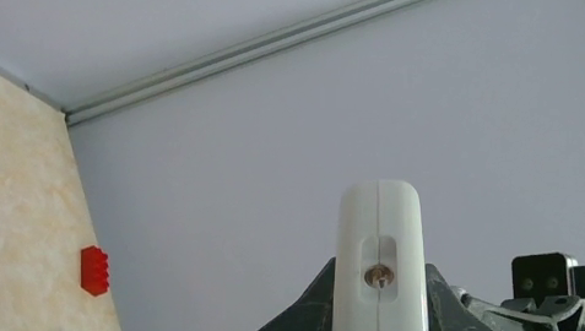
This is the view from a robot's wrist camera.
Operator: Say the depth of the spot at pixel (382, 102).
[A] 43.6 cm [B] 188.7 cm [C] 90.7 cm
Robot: [C] 90.7 cm
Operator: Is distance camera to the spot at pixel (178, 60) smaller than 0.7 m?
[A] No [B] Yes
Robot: [A] No
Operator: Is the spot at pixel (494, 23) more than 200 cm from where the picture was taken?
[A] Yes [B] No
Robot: [B] No
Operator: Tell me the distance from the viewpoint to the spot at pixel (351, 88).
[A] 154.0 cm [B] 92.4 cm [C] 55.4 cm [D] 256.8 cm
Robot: [B] 92.4 cm
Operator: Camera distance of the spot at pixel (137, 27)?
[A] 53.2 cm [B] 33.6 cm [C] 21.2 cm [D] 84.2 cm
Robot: [D] 84.2 cm
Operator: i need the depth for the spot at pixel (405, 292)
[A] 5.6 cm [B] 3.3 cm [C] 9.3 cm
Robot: [C] 9.3 cm
